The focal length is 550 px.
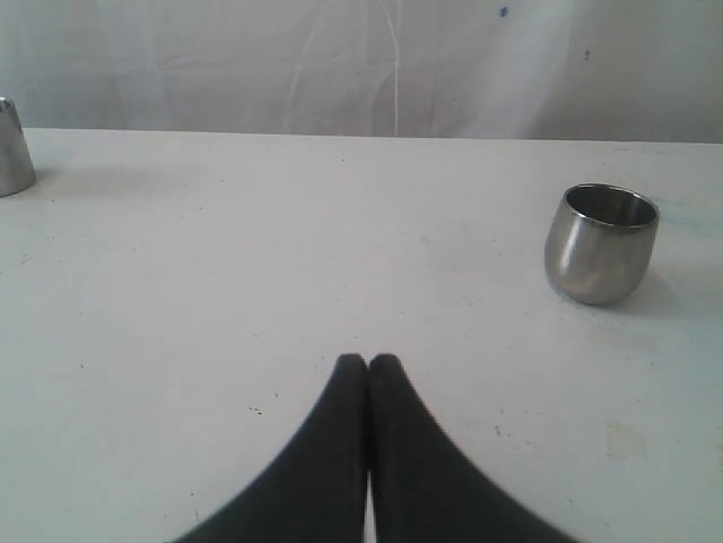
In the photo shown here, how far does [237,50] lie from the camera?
73.7 cm

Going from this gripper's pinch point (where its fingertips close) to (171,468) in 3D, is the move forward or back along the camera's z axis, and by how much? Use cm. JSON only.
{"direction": "forward", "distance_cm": 17.4}

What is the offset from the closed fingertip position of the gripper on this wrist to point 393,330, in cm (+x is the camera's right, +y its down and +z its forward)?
(2.3, 2.8, 27.6)

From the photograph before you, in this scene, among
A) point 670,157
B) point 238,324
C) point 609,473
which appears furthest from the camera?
point 670,157

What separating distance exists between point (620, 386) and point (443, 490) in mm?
333

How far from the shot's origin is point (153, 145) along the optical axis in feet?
2.260

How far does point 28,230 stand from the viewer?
0.499 metres

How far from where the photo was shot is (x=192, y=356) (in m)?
0.366

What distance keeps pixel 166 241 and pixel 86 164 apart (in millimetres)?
215

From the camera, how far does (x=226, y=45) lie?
734 millimetres

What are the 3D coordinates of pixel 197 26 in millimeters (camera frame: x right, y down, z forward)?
(-209, -283, 722)

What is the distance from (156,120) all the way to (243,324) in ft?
1.642

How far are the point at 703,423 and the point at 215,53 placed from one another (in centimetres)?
67.0

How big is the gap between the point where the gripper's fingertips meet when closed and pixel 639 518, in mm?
233

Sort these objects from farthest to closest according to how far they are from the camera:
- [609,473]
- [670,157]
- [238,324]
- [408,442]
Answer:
1. [670,157]
2. [238,324]
3. [609,473]
4. [408,442]

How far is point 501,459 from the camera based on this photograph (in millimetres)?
304

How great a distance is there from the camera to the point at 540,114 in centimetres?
77.2

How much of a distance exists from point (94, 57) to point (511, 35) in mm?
547

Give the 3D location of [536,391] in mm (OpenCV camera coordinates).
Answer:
(110, 91, 349)

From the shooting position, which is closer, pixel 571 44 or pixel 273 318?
pixel 273 318

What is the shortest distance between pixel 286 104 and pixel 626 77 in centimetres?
45.6

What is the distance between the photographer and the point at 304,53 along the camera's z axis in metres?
0.740

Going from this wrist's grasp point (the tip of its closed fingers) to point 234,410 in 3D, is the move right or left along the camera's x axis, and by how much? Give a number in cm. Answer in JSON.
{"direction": "left", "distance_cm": 7.5}

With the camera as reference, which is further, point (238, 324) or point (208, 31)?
point (208, 31)

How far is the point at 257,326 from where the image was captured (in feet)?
1.293

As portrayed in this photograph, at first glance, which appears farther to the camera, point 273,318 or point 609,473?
point 273,318

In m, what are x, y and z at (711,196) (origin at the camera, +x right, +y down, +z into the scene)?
(0.385, -0.055, 0.615)
